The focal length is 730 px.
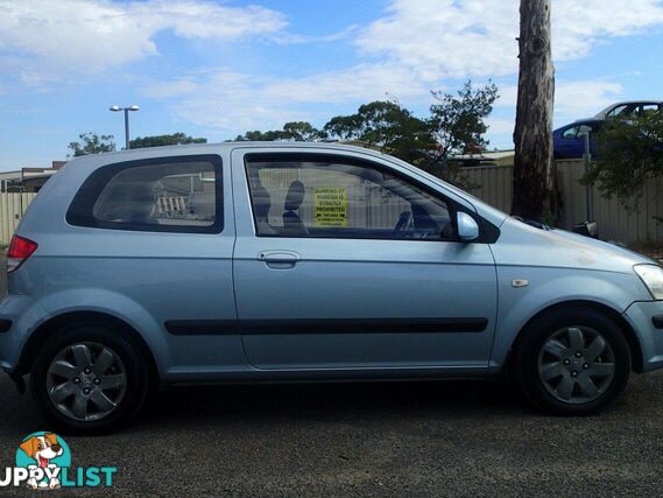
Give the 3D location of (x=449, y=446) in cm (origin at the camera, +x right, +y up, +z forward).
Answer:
(67, -112, 413)

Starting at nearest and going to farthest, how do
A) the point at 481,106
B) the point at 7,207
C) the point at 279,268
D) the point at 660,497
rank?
the point at 660,497
the point at 279,268
the point at 481,106
the point at 7,207

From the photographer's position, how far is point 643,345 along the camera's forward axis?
4.53m

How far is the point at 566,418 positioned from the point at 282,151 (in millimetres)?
2454

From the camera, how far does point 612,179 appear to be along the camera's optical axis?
1290 cm

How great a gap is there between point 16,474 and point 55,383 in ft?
2.02

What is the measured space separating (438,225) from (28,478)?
2.73 meters

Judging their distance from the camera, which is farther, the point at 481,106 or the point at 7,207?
the point at 7,207

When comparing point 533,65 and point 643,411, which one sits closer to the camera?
point 643,411

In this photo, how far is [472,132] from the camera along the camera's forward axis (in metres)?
16.6

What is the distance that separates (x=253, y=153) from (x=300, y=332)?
119 centimetres

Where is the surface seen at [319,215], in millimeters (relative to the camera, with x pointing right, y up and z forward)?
(-73, 212, 4567)

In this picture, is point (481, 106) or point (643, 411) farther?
point (481, 106)

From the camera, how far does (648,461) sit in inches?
151

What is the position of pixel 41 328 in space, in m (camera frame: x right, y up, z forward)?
(-1.73, -0.47, 4.33)

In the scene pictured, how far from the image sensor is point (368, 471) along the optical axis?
3788 millimetres

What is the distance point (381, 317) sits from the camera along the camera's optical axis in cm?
437

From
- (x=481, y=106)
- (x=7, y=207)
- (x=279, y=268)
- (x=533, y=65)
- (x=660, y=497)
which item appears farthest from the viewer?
(x=7, y=207)

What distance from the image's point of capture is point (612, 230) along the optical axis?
14180 millimetres

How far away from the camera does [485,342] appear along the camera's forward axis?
14.6 ft

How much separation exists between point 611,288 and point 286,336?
2012mm

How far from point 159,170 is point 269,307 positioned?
1142mm

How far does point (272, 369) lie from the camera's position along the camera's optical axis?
4436 millimetres
